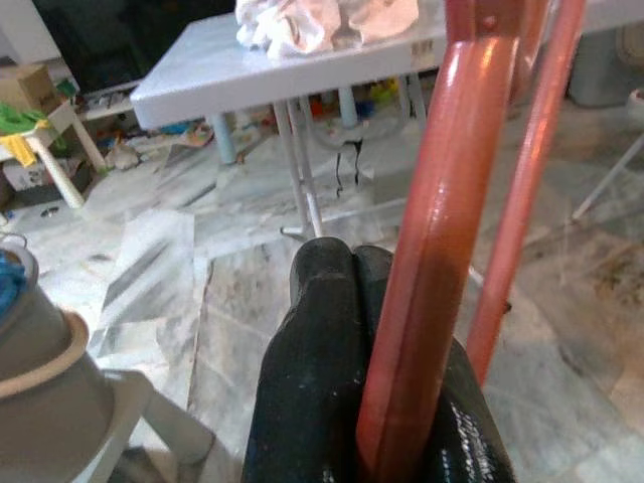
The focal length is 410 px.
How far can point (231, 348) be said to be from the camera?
1085 millimetres

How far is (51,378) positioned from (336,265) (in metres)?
0.590

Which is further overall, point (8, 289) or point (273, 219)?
point (273, 219)

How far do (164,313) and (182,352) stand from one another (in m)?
0.187

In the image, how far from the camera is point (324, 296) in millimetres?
69

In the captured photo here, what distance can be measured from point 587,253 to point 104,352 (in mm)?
1367

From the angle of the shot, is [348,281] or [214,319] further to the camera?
[214,319]

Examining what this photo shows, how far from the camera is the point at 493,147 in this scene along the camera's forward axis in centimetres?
5.6

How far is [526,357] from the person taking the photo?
0.919 metres

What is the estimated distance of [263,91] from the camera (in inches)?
19.53

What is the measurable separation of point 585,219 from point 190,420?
1.193 meters

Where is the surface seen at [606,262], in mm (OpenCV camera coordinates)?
(739, 59, 1084)

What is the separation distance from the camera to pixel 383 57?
20.01 inches

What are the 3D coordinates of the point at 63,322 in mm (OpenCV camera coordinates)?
(-389, 122, 606)

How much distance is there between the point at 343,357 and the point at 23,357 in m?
0.587

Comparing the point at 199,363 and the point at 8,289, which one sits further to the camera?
the point at 199,363

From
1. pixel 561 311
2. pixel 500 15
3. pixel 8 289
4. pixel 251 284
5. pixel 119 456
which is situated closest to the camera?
pixel 500 15

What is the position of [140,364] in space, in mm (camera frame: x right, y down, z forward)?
(-498, 334, 1097)

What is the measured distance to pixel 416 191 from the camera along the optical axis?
2.26 inches

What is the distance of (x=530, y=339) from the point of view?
949 millimetres

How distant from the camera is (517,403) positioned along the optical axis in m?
0.848

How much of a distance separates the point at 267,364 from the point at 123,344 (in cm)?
127.5

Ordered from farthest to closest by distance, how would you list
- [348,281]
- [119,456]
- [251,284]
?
[251,284]
[119,456]
[348,281]
